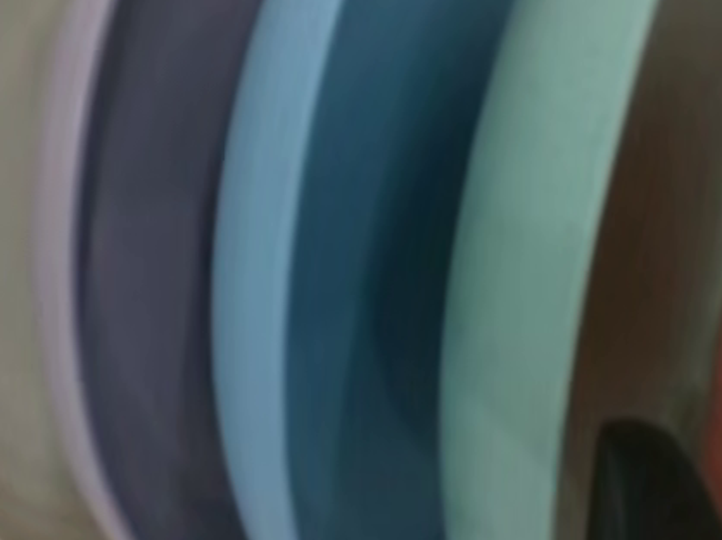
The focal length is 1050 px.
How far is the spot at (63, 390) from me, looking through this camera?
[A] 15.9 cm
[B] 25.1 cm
A
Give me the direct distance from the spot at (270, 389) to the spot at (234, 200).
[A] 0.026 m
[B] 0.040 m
A
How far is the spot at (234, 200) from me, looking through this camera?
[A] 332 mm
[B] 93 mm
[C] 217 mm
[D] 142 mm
D
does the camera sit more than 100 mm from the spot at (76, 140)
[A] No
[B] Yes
B
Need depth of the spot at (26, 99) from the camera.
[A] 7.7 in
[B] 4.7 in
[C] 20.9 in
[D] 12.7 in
A
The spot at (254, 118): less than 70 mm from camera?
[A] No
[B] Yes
A
